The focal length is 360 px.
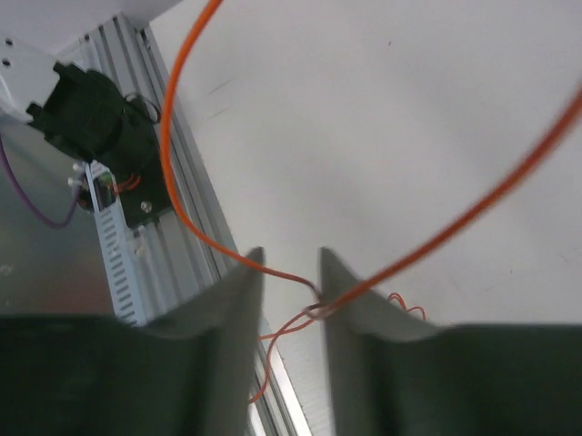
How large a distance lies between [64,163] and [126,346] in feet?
1.96

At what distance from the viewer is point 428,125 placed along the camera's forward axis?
1.253 feet

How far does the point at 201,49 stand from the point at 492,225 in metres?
0.45

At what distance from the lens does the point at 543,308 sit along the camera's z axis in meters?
0.30

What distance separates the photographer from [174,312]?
8.5 cm

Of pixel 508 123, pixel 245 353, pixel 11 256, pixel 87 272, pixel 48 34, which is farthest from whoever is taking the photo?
pixel 48 34

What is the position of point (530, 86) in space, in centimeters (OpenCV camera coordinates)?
(24.6, -13.9, 36.6)

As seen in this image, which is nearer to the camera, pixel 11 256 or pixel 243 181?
pixel 243 181

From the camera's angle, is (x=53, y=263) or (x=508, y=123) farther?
(x=53, y=263)

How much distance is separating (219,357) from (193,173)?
1.345ft

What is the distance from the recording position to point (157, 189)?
0.44 m

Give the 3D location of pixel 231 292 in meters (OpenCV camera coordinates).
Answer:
(-0.017, 0.020, 0.099)

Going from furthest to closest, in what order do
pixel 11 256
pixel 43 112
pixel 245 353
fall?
pixel 11 256
pixel 43 112
pixel 245 353

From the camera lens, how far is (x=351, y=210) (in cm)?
37.4

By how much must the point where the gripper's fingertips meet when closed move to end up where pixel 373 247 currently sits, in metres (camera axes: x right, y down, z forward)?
(0.081, 0.009, 0.206)

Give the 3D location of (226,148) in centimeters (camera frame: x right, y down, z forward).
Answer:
(-8.3, -9.0, 44.5)

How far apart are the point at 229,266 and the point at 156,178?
0.16 meters

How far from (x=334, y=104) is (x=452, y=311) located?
10.31 inches

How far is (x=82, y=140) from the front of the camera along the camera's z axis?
0.36 m

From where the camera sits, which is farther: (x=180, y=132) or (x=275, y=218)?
(x=180, y=132)

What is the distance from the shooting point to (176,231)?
42.6 centimetres

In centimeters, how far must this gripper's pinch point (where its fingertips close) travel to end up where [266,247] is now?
23.9

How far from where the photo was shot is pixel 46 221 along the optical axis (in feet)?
1.63

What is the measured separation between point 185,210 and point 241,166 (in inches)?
3.38

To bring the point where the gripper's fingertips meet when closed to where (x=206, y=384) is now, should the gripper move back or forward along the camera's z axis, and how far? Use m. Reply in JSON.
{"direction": "back", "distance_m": 0.093}

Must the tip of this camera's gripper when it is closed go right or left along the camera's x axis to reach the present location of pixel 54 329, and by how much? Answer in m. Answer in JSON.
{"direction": "left", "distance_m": 0.022}

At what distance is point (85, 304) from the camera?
1.422 ft
